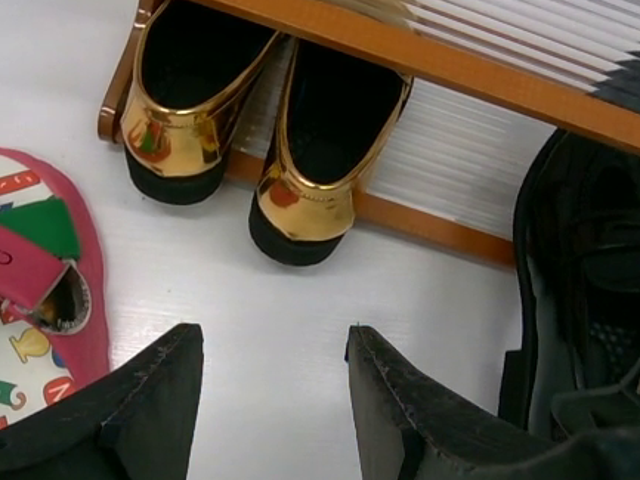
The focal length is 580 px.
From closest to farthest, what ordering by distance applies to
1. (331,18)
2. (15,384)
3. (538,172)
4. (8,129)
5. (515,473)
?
(515,473), (331,18), (15,384), (538,172), (8,129)

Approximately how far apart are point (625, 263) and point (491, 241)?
12.3cm

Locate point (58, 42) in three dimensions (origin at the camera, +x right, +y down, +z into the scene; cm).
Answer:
(-20.6, -15.6, 45.4)

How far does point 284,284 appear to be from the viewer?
438 millimetres

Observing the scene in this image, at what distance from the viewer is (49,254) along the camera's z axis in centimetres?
34.7

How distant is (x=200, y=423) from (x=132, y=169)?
0.18 metres

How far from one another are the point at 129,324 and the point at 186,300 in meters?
0.04

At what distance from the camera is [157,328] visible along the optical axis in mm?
412

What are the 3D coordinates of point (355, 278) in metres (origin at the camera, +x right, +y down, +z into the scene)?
(0.027, 0.030, 0.449)

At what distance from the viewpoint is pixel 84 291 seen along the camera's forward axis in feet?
1.18

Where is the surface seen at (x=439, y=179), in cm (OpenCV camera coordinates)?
(9.7, -4.9, 47.8)

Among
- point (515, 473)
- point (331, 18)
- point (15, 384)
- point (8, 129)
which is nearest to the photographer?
point (515, 473)

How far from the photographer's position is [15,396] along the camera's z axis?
0.35 m

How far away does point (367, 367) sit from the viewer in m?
0.11

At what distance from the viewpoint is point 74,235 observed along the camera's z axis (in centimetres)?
38.3

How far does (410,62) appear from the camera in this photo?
32.5 centimetres

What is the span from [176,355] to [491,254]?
1.225ft

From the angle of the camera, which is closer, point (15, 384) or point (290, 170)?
point (290, 170)

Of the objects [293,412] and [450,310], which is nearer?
[293,412]

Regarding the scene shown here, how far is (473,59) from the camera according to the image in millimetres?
333

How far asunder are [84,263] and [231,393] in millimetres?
137

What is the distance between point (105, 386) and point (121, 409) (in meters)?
0.01

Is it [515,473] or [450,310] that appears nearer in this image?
[515,473]
